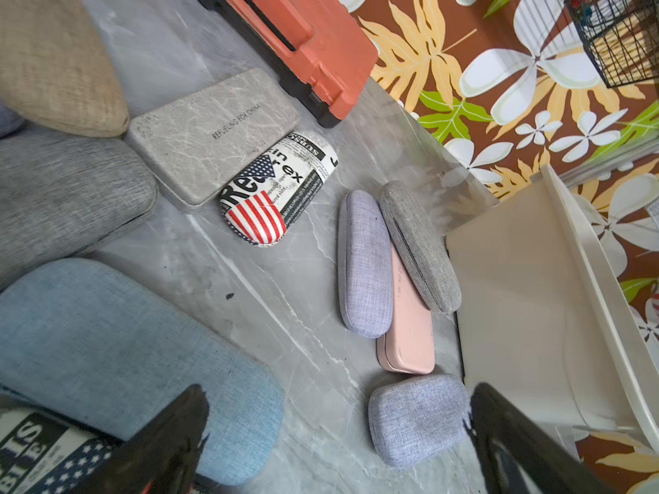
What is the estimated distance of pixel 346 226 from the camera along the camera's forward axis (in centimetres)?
30.3

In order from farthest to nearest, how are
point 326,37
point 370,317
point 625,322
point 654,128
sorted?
point 654,128, point 625,322, point 326,37, point 370,317

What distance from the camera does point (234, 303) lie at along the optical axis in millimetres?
223

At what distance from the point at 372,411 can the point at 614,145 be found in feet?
2.867

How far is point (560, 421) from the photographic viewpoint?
11.45 inches

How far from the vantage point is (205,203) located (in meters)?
0.216

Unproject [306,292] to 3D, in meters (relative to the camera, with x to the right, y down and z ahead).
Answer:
(-0.022, 0.041, 0.268)

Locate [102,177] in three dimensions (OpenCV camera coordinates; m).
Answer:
(-0.132, -0.038, 0.165)

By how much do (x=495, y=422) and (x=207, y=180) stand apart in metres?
0.217

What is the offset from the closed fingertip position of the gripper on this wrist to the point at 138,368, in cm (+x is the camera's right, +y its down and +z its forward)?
(-10.0, 0.8, 4.8)

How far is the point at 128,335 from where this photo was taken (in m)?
0.146

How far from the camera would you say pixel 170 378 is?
0.494ft

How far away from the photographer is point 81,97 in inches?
6.04

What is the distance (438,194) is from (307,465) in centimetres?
47.3

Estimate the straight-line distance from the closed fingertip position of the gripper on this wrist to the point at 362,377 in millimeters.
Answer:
195

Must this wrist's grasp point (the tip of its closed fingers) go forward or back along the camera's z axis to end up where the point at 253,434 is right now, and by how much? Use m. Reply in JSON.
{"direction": "forward", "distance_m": 0.073}

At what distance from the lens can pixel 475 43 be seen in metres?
0.507

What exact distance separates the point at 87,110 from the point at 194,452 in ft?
0.560

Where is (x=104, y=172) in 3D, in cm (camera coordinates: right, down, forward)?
(-13.2, -4.1, 16.7)

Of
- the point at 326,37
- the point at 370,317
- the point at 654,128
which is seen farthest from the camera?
the point at 654,128

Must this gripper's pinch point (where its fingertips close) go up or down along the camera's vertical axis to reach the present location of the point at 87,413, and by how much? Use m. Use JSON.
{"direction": "down", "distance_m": 0.022}

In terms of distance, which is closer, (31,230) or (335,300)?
(31,230)

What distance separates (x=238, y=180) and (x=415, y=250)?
196 mm

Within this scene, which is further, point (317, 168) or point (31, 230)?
point (317, 168)

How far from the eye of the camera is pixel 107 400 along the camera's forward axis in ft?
0.442

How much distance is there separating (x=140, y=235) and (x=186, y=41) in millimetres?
206
